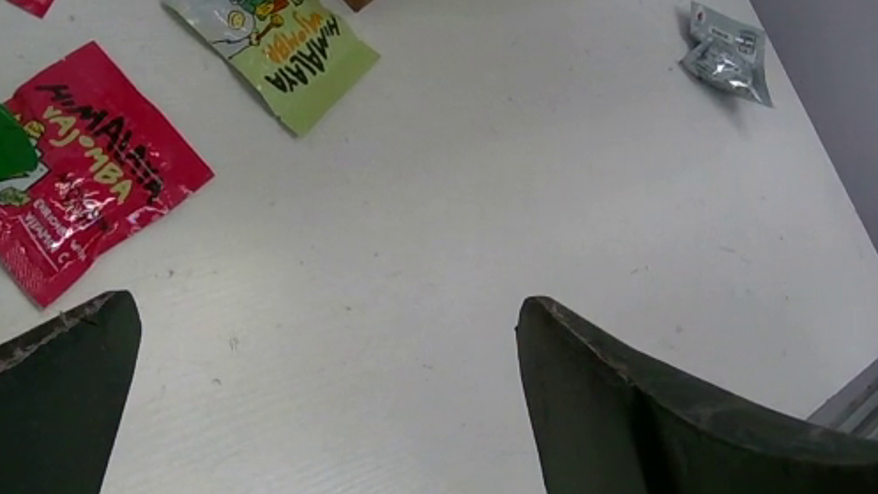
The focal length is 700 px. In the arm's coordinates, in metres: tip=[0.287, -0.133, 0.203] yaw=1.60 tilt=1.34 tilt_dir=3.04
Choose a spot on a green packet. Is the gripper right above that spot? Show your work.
Green packet: at (249, 9)
Where the gripper would land: (131, 423)
Gap right in the picture ≈ 0.031 m
Gap up in the picture ≈ 0.223 m
Picture right, in the arm's axes = (cos(yaw), sin(yaw)) = (cos(1.60), sin(1.60)) = (-0.029, 1.000)
Picture up, in the arm's axes = (-sin(yaw), cos(yaw)) = (-1.000, -0.029)
Move = gap right × picture right + gap up × picture up = 0.031 × (-0.029, 1.000) + 0.223 × (-1.000, -0.029) = (-0.224, 0.025) m
Target = tip + move = (0.287, -0.133) + (-0.224, 0.025) = (0.063, -0.108) m
Distance to move = √((-0.224)² + 0.025²) = 0.225 m
Lined up (within 0.02 m)? 0.225 ≥ 0.02, so no
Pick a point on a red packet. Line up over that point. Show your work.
Red packet: at (117, 164)
Where the gripper would land: (131, 423)
Gap right in the picture ≈ -0.024 m
Gap up in the picture ≈ 0.115 m
Picture right, in the arm's axes = (cos(yaw), sin(yaw)) = (cos(1.60), sin(1.60)) = (-0.029, 1.000)
Picture up, in the arm's axes = (-sin(yaw), cos(yaw)) = (-1.000, -0.029)
Move = gap right × picture right + gap up × picture up = -0.024 × (-0.029, 1.000) + 0.115 × (-1.000, -0.029) = (-0.114, -0.027) m
Target = tip + move = (0.287, -0.133) + (-0.114, -0.027) = (0.173, -0.160) m
Distance to move = √((-0.114)² + (-0.027)²) = 0.117 m
Lined up already (within 0.02 m)? 0.117 ≥ 0.02, so no
